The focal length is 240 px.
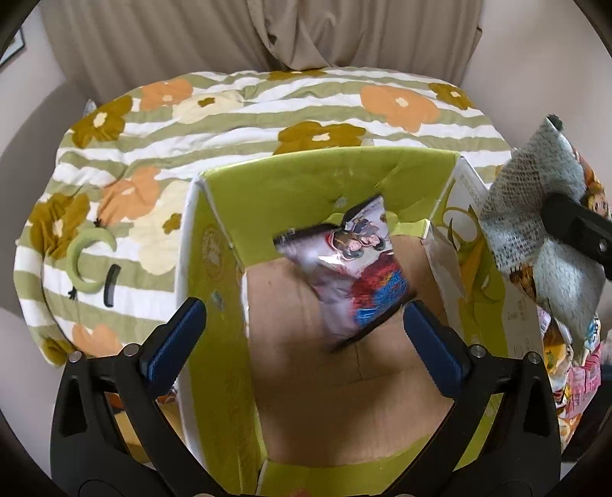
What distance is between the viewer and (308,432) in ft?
0.57

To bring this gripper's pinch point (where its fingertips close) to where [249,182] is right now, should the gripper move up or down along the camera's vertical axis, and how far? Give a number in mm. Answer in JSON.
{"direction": "up", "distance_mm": 77}

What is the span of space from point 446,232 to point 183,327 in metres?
0.26

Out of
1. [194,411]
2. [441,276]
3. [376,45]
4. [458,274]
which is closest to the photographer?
[194,411]

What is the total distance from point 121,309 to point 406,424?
0.60 meters

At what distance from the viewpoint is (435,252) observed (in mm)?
253

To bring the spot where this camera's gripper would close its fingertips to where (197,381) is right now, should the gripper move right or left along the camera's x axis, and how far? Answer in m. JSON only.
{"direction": "left", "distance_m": 0.064}

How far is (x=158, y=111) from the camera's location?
673 mm

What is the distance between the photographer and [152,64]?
0.73 metres

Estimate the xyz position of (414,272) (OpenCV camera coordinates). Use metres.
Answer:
(0.127, 0.045, 0.254)

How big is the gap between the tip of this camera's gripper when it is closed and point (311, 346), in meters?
0.12

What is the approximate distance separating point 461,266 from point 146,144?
2.972 ft

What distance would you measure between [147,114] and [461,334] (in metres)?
1.06

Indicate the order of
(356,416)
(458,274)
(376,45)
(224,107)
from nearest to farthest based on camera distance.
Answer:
(356,416)
(458,274)
(224,107)
(376,45)

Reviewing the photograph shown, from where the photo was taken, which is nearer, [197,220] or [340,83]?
[197,220]

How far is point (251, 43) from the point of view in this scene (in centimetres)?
81.8

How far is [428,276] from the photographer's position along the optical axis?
0.824ft

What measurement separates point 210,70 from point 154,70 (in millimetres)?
301

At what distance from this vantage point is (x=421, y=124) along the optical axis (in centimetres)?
67.1

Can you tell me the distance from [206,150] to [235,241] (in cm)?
54.0

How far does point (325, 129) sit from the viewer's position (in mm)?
629

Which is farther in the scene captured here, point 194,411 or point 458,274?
point 458,274

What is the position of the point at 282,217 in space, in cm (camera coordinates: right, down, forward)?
(-2.2, -1.6, 22.2)

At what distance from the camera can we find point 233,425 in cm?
13.0

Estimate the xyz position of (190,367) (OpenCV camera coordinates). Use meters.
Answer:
(-0.066, 0.077, 0.108)

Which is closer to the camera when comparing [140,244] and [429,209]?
[429,209]

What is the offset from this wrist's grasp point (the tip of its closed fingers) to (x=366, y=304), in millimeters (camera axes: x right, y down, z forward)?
(50, 23, 53)
